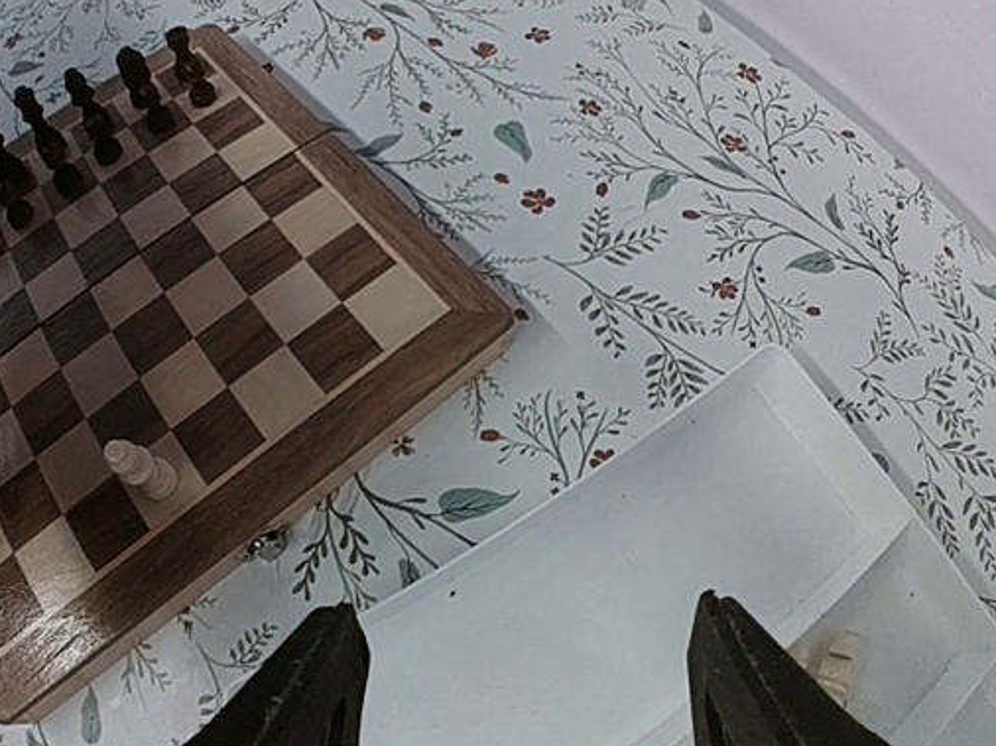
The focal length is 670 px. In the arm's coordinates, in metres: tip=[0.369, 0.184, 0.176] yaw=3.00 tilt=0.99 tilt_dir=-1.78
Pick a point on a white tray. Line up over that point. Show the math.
White tray: at (536, 656)
Spot straight below the gripper: (485, 650)
Offset right in the image ≈ 0.021 m
Offset up in the image ≈ -0.003 m
Image right, in the arm's axes = (cos(yaw), sin(yaw)) = (cos(3.00), sin(3.00)) = (-0.990, 0.141)
Image up, in the arm's axes = (-sin(yaw), cos(yaw)) = (-0.141, -0.990)
Move = offset right * image right + offset up * image up = 0.021 * (-0.990, 0.141) + (-0.003) * (-0.141, -0.990) = (-0.020, 0.006) m
New position = tip + move = (0.369, 0.184) + (-0.020, 0.006) = (0.349, 0.190) m
Distance to move = sqrt((-0.020)^2 + 0.006^2) = 0.021 m
Lined up to begin with (within 0.02 m)? 0.021 >= 0.02, so no
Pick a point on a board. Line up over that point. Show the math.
Board: at (239, 308)
Spot straight below the gripper: (485, 650)
Offset right in the image ≈ -0.108 m
Offset up in the image ≈ 0.136 m
Image right, in the arm's axes = (cos(yaw), sin(yaw)) = (cos(3.00), sin(3.00)) = (-0.990, 0.141)
Image up, in the arm's axes = (-sin(yaw), cos(yaw)) = (-0.141, -0.990)
Move = offset right * image right + offset up * image up = -0.108 * (-0.990, 0.141) + 0.136 * (-0.141, -0.990) = (0.088, -0.150) m
New position = tip + move = (0.369, 0.184) + (0.088, -0.150) = (0.457, 0.034) m
Distance to move = sqrt(0.088^2 + (-0.150)^2) = 0.174 m
Lined up to begin with (within 0.02 m)? 0.174 >= 0.02, so no
